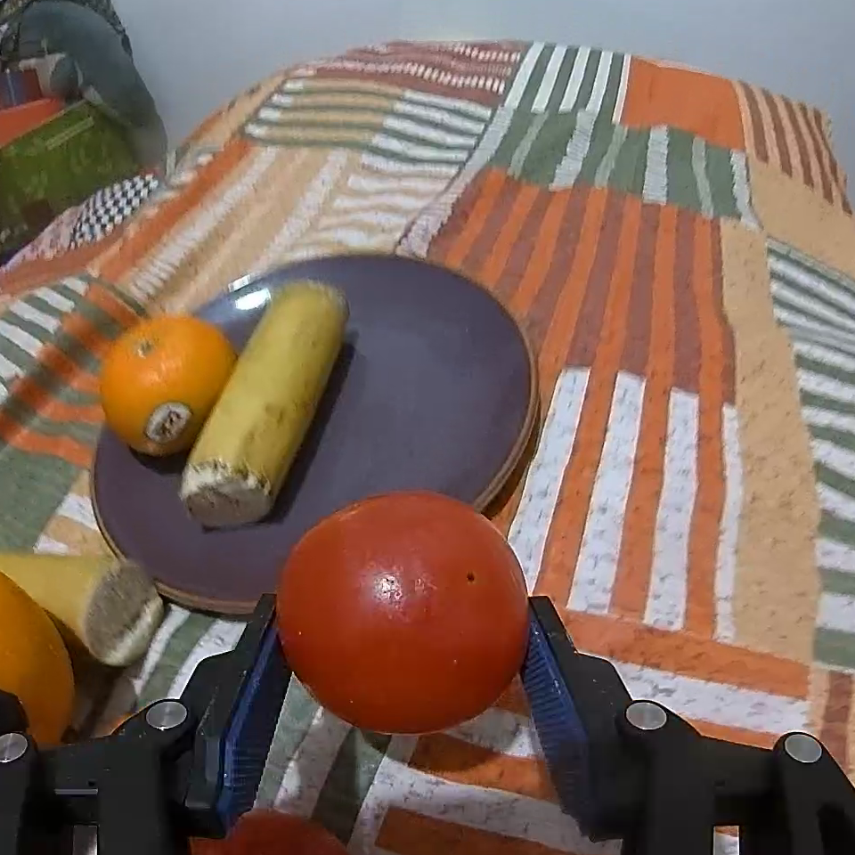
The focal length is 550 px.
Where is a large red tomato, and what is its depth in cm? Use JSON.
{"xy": [404, 592], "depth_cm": 9.0}
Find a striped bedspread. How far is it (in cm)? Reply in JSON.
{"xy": [751, 511], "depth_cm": 16.7}
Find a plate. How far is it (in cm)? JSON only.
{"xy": [428, 399], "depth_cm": 21.7}
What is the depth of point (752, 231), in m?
0.285
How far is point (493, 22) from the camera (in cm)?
86.7
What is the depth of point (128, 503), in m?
0.206
